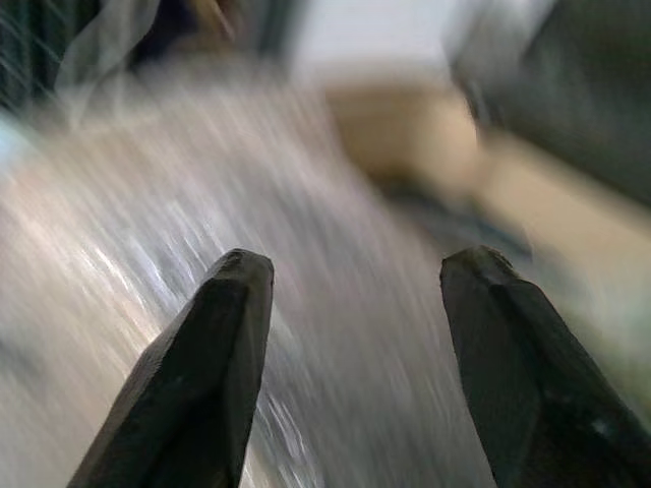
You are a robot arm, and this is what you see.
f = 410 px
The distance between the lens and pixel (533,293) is 76 millimeters.
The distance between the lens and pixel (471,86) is 359 millimeters.
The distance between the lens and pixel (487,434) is 75 millimeters.
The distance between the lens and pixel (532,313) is 69 millimeters.
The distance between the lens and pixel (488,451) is 75 millimeters.
